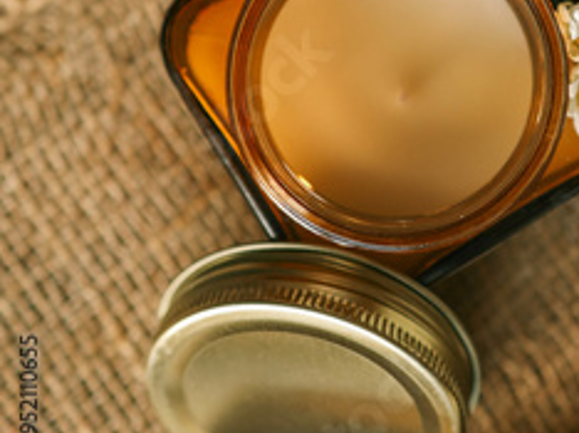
The scene depth at the white candle wax is 388 mm.
The camera is separated from the candle jar rim by 379 mm.
Taking depth into account, the gold metal lid @ column 313, row 372 and the candle jar rim @ column 523, row 149 are 68 mm apart.
Along the camera's viewing axis, the gold metal lid is 395 mm out.
For the spot at column 258, row 92 versus the spot at column 152, row 189, closer to the camera is the spot at column 258, row 92.
The direct distance between the spot at column 152, row 189 and the spot at column 360, row 228 works out to 81 mm.
